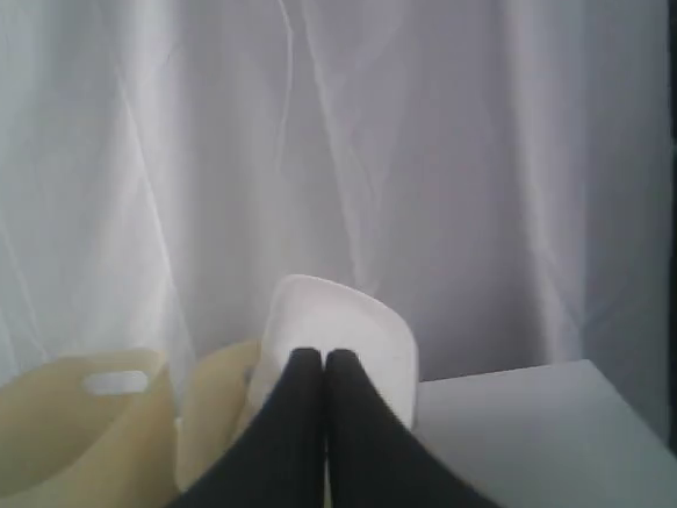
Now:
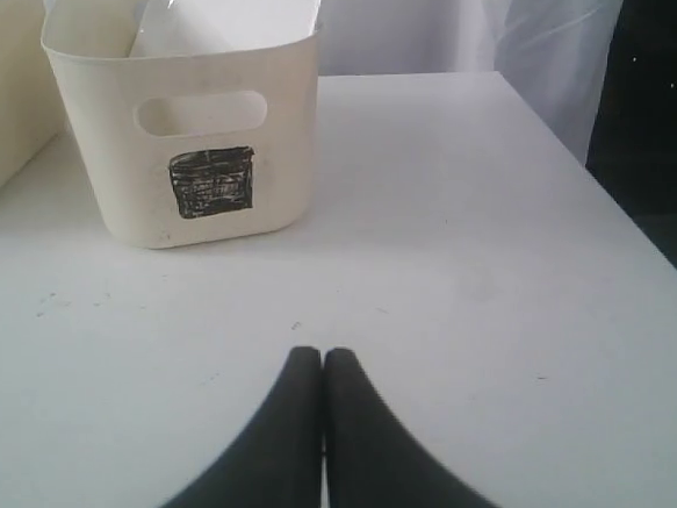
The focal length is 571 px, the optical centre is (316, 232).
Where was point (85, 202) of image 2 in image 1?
out of view
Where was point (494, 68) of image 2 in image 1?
[582, 352]
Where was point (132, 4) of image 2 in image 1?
[247, 370]
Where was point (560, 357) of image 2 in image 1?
out of view
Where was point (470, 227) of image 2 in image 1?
out of view
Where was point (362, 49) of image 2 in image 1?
[449, 343]
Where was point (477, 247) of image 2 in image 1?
out of view
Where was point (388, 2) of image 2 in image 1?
[466, 303]
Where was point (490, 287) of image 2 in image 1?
out of view
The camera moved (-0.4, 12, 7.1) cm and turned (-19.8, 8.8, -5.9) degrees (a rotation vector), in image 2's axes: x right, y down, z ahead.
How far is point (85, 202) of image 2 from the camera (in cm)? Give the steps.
Same point in image 1: out of view, so can't triangulate
Depth ≈ 43.7 cm
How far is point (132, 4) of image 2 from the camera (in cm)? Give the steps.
Same point in image 1: (247, 370)
Lens distortion: small
With the camera's turn undone = (247, 370) rotated by (19.8, -8.8, 5.9) degrees = (153, 158)
Disparity in y = 158 − 4 = 154 px
Pixels from centre = 158 − 232 = -74 px
Depth = (focal length × move down − pixels from centre × move ahead) ÷ disparity = (571 × 12 − (-74) × 7.1) ÷ 154 = (6852 − (-525.4)) ÷ 154 = 7377.4 ÷ 154 = 47.9 cm
